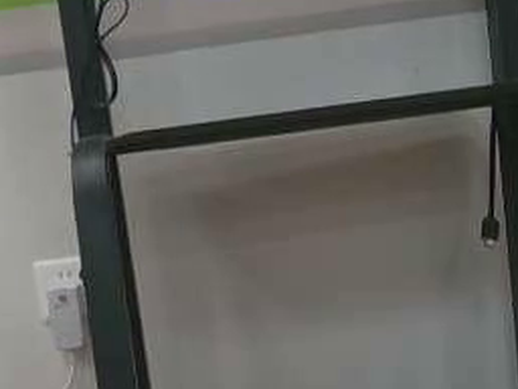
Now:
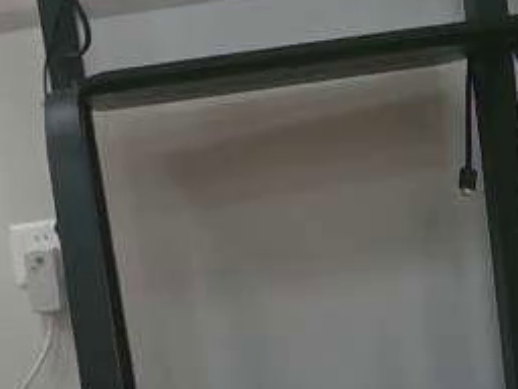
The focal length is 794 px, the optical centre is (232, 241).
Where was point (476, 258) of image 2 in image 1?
[496, 301]
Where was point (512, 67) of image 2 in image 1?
out of view
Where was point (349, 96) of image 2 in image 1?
[372, 139]
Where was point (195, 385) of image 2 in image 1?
out of view
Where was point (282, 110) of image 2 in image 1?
[305, 152]
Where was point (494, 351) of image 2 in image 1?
out of view
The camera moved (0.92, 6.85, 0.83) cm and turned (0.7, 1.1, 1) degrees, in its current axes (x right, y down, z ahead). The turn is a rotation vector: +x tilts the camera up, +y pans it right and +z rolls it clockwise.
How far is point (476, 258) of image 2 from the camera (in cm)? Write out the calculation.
Same point in image 1: (496, 301)
Lens distortion: small
Without the rotation = (496, 301) rotated by (-0.7, -1.1, -1) degrees = (481, 306)
Shift in y = 306 - 258 = 48 px
Pixels from centre = 306 - 241 = 65 px
Depth = (focal length * move down - pixels from centre * move ahead) / shift = (794 * 6.85 - 65 * 0.83) / 48 = (5438.9 - 53.95) / 48 = 5384.95 / 48 = 112.2 cm
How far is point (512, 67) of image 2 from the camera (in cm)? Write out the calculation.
Same point in image 1: out of view, so can't triangulate
Estimated depth ≈ 97.3 cm
